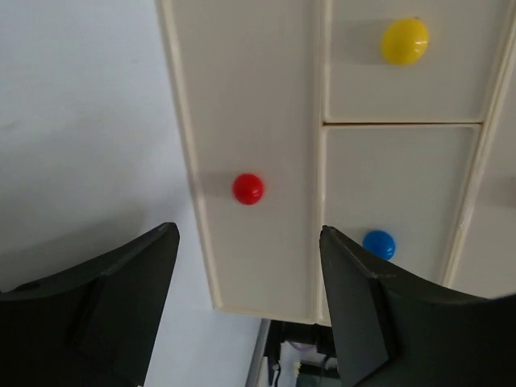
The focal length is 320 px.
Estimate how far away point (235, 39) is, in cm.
16.3
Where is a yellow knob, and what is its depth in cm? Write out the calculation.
Pixel: (405, 38)
Opposite edges: (381, 41), (427, 41)
Span in pixels = 427 − 381 = 46 px
True span ≈ 2.0 cm
Distance from the camera = focal length × true span ÷ span in pixels = 320 × 2.0 ÷ 46 = 13.9 cm
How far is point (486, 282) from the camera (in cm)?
19.5
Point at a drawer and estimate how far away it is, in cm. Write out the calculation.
Pixel: (445, 88)
Opposite edges: (325, 61), (499, 61)
Span in pixels = 499 − 325 = 174 px
True span ≈ 7.7 cm
Distance from the camera = focal length × true span ÷ span in pixels = 320 × 7.7 ÷ 174 = 14.2 cm
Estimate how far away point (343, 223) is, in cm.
19.9
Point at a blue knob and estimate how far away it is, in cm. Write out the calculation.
Pixel: (379, 242)
Opposite edges: (366, 235), (394, 251)
Span in pixels = √((394 − 366)² + (251 − 235)²) = 32 px
True span ≈ 1.8 cm
Distance from the camera = focal length × true span ÷ span in pixels = 320 × 1.8 ÷ 32 = 18.0 cm
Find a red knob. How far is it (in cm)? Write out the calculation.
Pixel: (247, 185)
Opposite edges: (232, 189), (264, 189)
Span in pixels = 264 − 232 = 32 px
True span ≈ 1.9 cm
Distance from the camera = focal length × true span ÷ span in pixels = 320 × 1.9 ÷ 32 = 19.0 cm
